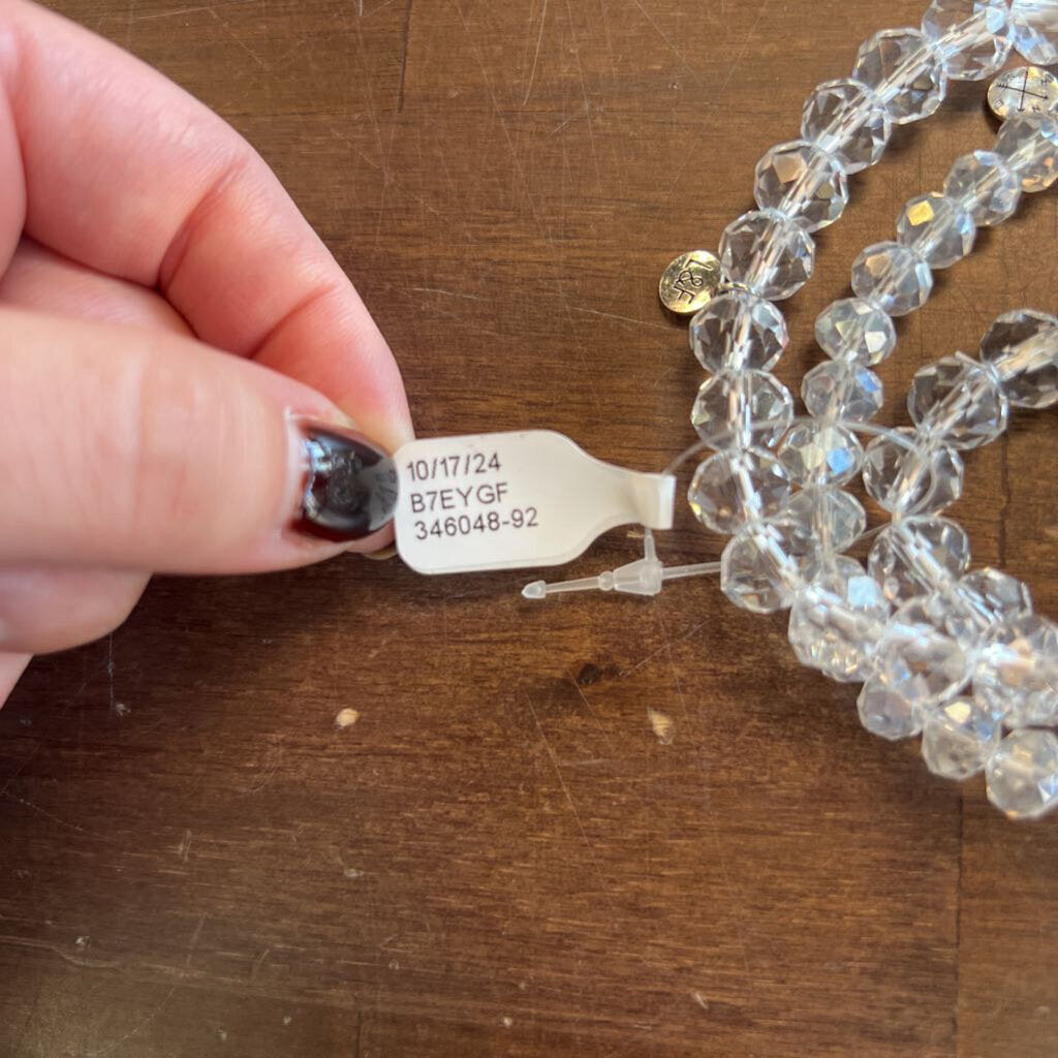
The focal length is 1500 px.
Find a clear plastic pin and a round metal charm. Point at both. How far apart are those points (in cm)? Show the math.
Clear plastic pin: pixel (627, 576), depth ≈ 12.5 cm
Round metal charm: pixel (690, 281), depth ≈ 13.2 cm
Offset across the image ≈ 2.6 cm
Depth offset = 13.2 − 12.5 = 0.7 cm
Straight-line distance = √(offset across the image² + depth offset²) = √(2.6² + 0.7²) = 2.7 cm
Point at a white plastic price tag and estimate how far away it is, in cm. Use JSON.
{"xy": [515, 501], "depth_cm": 12.6}
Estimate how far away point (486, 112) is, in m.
0.136
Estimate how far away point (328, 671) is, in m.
0.129
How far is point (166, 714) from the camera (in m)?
0.130
